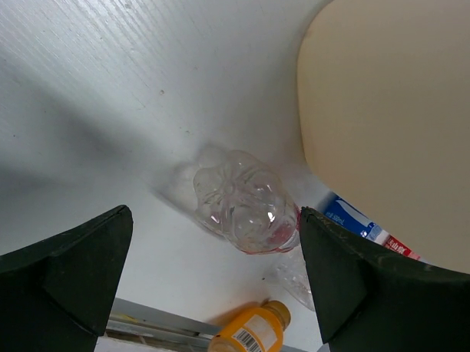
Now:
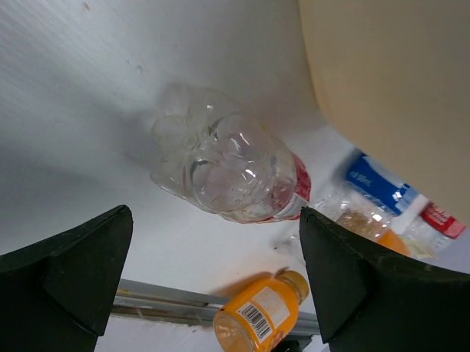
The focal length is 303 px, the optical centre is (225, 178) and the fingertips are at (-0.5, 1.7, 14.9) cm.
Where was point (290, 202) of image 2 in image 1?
[292, 236]
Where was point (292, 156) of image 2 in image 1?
[292, 200]
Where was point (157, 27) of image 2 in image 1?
[204, 105]
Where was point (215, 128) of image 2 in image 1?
[248, 180]
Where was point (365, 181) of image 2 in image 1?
[339, 220]
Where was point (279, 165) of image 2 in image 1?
[287, 207]
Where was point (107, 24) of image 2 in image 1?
[172, 103]
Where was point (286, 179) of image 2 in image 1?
[290, 218]
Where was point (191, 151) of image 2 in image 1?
[229, 196]
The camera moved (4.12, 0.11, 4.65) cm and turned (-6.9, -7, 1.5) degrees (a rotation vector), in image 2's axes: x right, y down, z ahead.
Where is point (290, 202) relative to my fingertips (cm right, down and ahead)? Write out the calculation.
Same point in image 1: (292, 236)
Lens distortion: small
With the camera's turn undone = (292, 236) rotated by (6.9, 7, -1.5) degrees = (332, 198)
Disparity in x = 332 - 290 = 42 px
Pixels from centre = 332 - 225 = 107 px
Depth = (focal length * move right - pixels from centre * move ahead) / disparity = (303 * 4.12 - 107 * 4.65) / 42 = (1248.36 - 497.55) / 42 = 750.81 / 42 = 17.9 cm
Right of the camera = (x - centre x) * depth / focal length = (290 - 225) * 17.9 / 303 = 3.8 cm
Down from the camera = (y - centre y) * depth / focal length = (202 - 178) * 17.9 / 303 = 1.4 cm
From the fingertips = (right, down, depth) - fingertips = (3.8, 1.4, 17.9) - (-0.5, 1.7, 14.9) = (4.3, -0.3, 3.0) cm
Between the fingers? no
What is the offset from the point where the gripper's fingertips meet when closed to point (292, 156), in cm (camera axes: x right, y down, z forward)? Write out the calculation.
Same point in image 1: (292, 200)
Lens distortion: small
With the camera's turn undone = (292, 200) rotated by (6.9, 7, -1.5) degrees = (332, 161)
Disparity in x = 332 - 292 = 40 px
Pixels from centre = 332 - 225 = 107 px
Depth = (focal length * move right - pixels from centre * move ahead) / disparity = (303 * 4.12 - 107 * 4.65) / 40 = (1248.36 - 497.55) / 40 = 750.81 / 40 = 18.8 cm
Right of the camera = (x - centre x) * depth / focal length = (292 - 225) * 18.8 / 303 = 4.2 cm
Down from the camera = (y - centre y) * depth / focal length = (156 - 178) * 18.8 / 303 = -1.4 cm
From the fingertips = (right, down, depth) - fingertips = (4.2, -1.4, 18.8) - (-0.5, 1.7, 14.9) = (4.7, -3.1, 3.9) cm
Between the fingers? no
